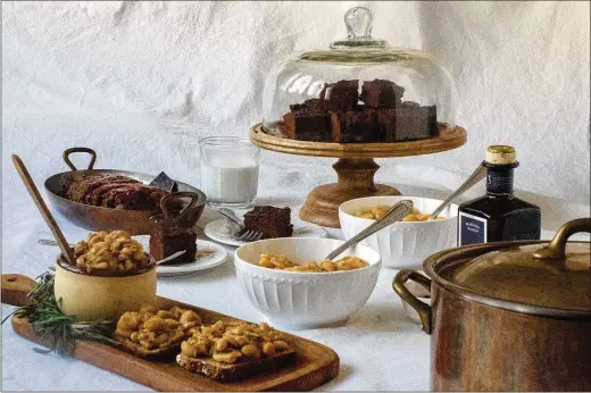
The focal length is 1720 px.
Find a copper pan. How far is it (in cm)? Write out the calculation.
Location: (105, 214)
Edge pixels: (46, 189), (200, 215)
Apparent size = sqrt((200 - 46)^2 + (215 - 189)^2) = 156 px
True size ≈ 21.6 cm
Depth = focal length * true size / apparent size = 1720 * 21.6 / 156 = 238.2 cm
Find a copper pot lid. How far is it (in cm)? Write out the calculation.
Location: (523, 273)
Edge pixels: (427, 273), (590, 273)
Apparent size = 590 - 427 = 163 px
True size ≈ 15.5 cm
Depth = focal length * true size / apparent size = 1720 * 15.5 / 163 = 163.6 cm
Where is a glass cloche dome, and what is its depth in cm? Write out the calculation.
Location: (358, 91)
Edge pixels: (263, 95), (454, 89)
Apparent size = sqrt((454 - 263)^2 + (95 - 89)^2) = 191 px
True size ≈ 28.3 cm
Depth = focal length * true size / apparent size = 1720 * 28.3 / 191 = 254.8 cm
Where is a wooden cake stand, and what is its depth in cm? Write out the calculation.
Location: (352, 166)
Edge pixels: (257, 145), (464, 143)
Apparent size = sqrt((464 - 257)^2 + (145 - 143)^2) = 207 px
True size ≈ 29.8 cm
Depth = focal length * true size / apparent size = 1720 * 29.8 / 207 = 247.6 cm
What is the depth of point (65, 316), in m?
1.918
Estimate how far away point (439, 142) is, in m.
2.453
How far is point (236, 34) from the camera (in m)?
3.131
